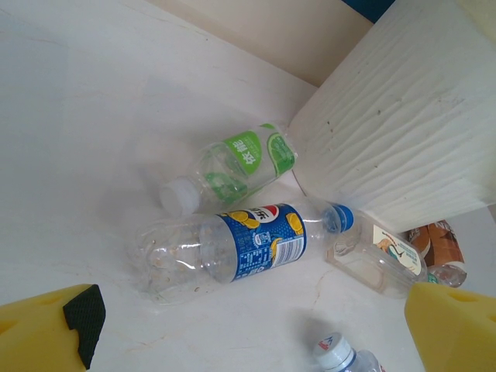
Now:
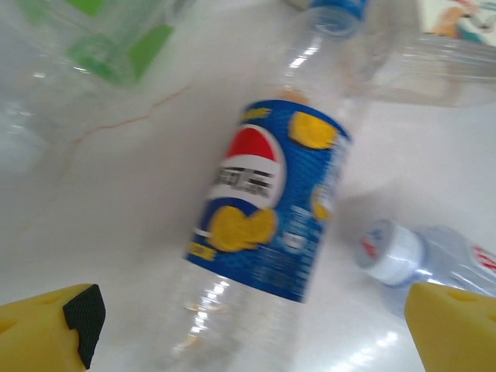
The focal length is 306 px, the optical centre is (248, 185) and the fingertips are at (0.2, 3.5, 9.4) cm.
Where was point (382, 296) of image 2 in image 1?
out of view
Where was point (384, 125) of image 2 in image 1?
[342, 287]
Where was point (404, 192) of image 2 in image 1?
[346, 330]
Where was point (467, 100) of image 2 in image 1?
[388, 293]
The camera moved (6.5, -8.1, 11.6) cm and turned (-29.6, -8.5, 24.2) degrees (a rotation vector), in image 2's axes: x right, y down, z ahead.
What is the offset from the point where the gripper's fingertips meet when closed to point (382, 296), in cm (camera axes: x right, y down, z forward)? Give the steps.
Same point in image 1: out of view, so can't triangulate
Depth by eye ≈ 18.6 cm
Right of the camera = (x - centre x) × depth / focal length = (382 - 248) × 18.6 / 306 = 8.1 cm
Down from the camera = (y - centre y) × depth / focal length = (296 - 185) × 18.6 / 306 = 6.7 cm
From the fingertips = (right, down, depth) - fingertips = (8.1, 6.7, 18.6) - (0.2, 3.5, 9.4) = (7.9, 3.2, 9.2) cm
Between the fingers? no
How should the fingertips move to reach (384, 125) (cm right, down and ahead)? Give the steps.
Same point in image 1: (342, 287)
Lens distortion: small
With the camera's turn undone = (342, 287) rotated by (29.6, 8.5, -24.2) degrees = (396, 69)
Disparity in y = 69 - 125 = -56 px
Pixels from centre = 69 - 185 = -116 px
Depth = (focal length × move down - pixels from centre × move ahead) / disparity = (306 × (-8.1) - (-116) × 11.6) / (-56) = (-2478.6 - (-1345.6)) / (-56) = -1133 / (-56) = 20.2 cm
Right of the camera = (x - centre x) × depth / focal length = (384 - 248) × 20.2 / 306 = 9.0 cm
Down from the camera = (y - centre y) × depth / focal length = (125 - 185) × 20.2 / 306 = -4.0 cm
From the fingertips = (right, down, depth) - fingertips = (9.0, -4.0, 20.2) - (0.2, 3.5, 9.4) = (8.8, -7.5, 10.8) cm
Between the fingers? no
